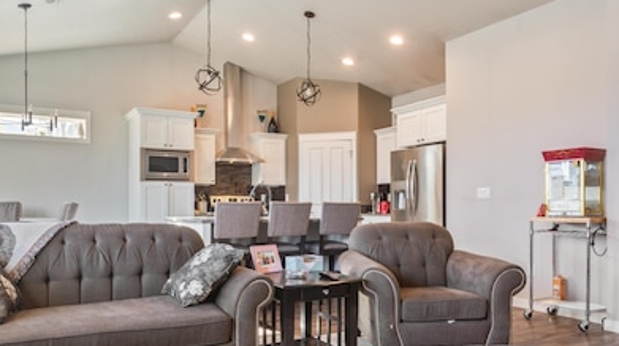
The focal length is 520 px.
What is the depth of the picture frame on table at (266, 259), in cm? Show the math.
Endpoints: (251, 258), (281, 258)
Actual span ≈ 19.0 cm
Span in the image = 281 − 251 = 30 px
Depth = focal length × actual span ÷ span in the image = 520 × 19.0 ÷ 30 = 329.3 cm
